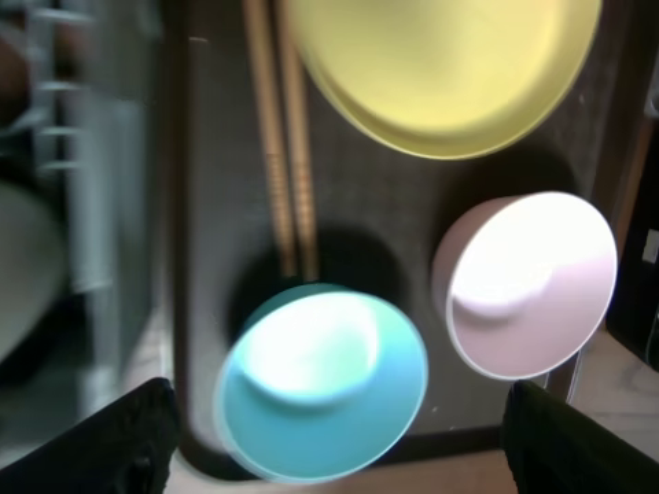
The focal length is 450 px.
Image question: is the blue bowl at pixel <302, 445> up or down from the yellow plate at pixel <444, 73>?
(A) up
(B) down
(B) down
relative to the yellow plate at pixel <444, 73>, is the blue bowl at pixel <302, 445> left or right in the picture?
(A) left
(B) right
(A) left
